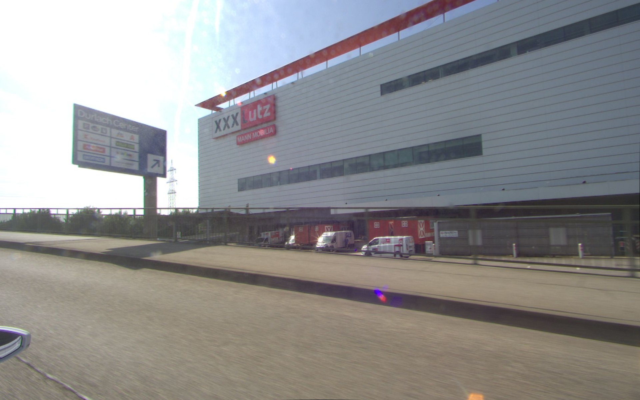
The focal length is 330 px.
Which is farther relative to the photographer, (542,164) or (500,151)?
(500,151)

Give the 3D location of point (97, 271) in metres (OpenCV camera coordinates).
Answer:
(-5.17, 1.46, 7.58)

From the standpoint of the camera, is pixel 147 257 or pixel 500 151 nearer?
pixel 147 257

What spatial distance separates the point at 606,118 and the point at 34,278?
4321 centimetres

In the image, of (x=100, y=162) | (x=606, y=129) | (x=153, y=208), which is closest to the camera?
(x=100, y=162)

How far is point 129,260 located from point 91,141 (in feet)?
18.6

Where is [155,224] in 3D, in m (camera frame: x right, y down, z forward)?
(-6.77, 0.72, 13.45)

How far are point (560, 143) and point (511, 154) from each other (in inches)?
177

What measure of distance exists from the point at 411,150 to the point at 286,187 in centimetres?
2255

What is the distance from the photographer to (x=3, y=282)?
6.46 metres

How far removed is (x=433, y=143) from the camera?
41.8m

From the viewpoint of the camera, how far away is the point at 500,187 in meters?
37.1

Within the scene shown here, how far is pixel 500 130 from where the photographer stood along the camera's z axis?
3730 centimetres

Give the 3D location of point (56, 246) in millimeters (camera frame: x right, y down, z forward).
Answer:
(-8228, 1220, 10209)

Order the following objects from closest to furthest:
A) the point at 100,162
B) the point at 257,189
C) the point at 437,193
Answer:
the point at 100,162 < the point at 437,193 < the point at 257,189

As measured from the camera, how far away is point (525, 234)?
2584 centimetres

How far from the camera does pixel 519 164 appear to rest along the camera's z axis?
36062 mm

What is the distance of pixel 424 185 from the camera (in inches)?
1664

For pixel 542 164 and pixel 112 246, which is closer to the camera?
pixel 112 246

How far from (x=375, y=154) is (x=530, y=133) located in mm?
18551

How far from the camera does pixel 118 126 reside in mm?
12200

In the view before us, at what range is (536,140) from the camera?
35.2 m

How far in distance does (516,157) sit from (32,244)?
134 ft
